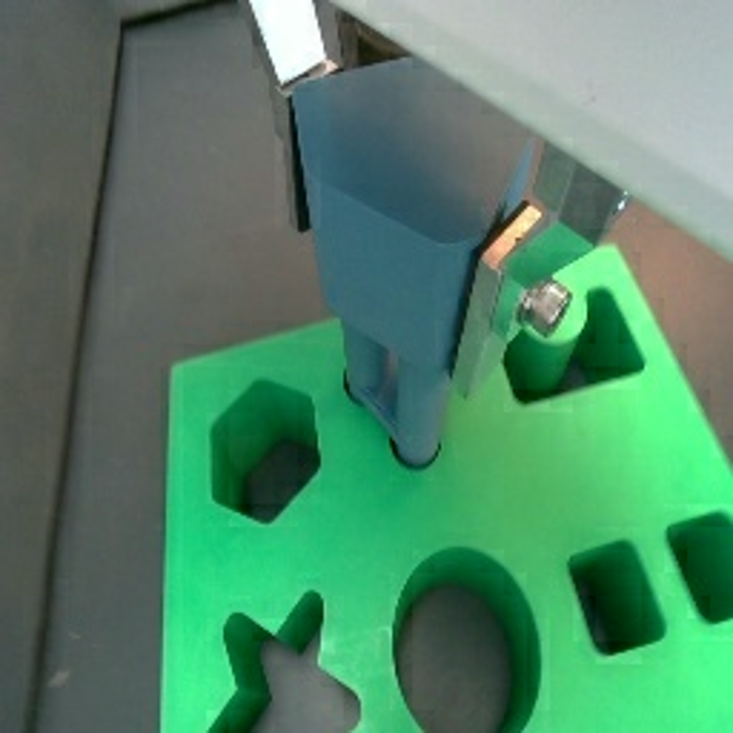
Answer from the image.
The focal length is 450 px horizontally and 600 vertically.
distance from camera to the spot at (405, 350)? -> ~13.9 centimetres.
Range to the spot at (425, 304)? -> ~12.2 centimetres.
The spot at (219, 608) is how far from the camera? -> ~17.3 centimetres.
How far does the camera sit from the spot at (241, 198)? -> ~33.9 centimetres.
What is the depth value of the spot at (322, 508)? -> ~18.7 centimetres.
